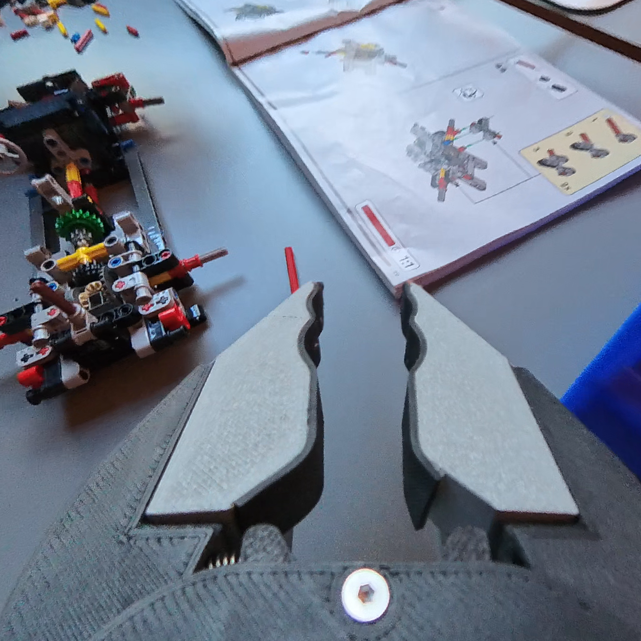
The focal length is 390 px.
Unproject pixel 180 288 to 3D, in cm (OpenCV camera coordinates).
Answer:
(-7.4, -1.8, 22.7)

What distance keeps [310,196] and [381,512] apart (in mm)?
184

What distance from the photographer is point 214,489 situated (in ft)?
0.225

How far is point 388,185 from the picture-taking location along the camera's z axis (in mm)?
238

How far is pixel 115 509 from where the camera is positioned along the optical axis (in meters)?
0.067

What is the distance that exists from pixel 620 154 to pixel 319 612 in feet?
0.936

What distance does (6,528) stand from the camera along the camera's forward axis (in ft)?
0.601

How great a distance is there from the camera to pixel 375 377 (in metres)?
0.186

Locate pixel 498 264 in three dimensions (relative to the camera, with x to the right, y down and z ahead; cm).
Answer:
(9.7, -3.1, 20.3)

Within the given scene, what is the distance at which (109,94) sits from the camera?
0.963ft

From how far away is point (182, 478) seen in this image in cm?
7.1

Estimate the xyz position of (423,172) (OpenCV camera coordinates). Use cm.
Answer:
(6.5, -9.2, 23.8)

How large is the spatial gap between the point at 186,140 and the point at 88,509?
0.942 ft

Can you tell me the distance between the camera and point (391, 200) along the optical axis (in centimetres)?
23.2

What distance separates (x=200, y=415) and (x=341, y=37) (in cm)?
34.9

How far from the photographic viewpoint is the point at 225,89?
1.061 ft
